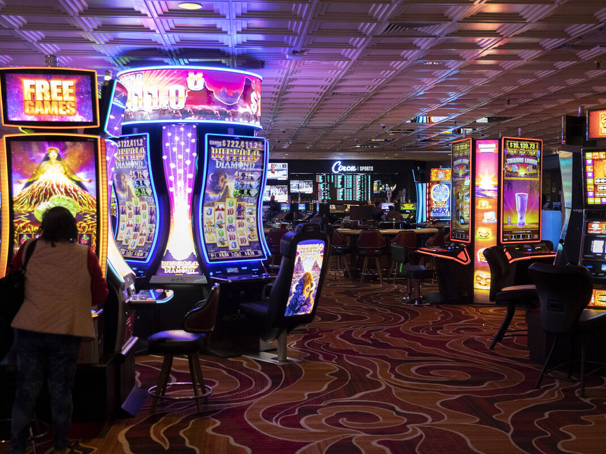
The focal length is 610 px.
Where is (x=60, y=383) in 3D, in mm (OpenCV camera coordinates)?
(-1218, 789, 3099)

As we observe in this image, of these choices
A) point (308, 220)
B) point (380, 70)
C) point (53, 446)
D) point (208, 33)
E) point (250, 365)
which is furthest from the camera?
point (308, 220)

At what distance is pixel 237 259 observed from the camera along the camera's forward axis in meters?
5.78

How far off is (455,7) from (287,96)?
4629 mm

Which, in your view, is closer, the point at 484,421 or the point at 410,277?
the point at 484,421

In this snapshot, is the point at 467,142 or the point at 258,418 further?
the point at 467,142

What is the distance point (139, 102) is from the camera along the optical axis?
5862mm

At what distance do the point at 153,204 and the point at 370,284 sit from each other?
17.3 feet

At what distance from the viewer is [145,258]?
18.9 feet

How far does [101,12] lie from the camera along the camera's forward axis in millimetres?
5481

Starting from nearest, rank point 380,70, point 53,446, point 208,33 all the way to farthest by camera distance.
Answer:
1. point 53,446
2. point 208,33
3. point 380,70

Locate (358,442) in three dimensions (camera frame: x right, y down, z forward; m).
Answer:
(0.31, 1.22, 3.48)

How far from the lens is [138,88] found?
5893 mm

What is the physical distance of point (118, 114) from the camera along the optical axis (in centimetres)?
406

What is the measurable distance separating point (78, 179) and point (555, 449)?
311 centimetres

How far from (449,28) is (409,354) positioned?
318 centimetres

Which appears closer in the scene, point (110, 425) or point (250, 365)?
point (110, 425)

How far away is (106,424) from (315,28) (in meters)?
4.11

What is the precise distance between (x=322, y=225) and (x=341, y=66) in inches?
171

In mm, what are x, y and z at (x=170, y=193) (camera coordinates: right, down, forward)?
(-1230, -309, 5726)

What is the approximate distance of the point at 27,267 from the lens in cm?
304

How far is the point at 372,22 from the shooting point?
573cm

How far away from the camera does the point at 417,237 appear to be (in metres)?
11.3
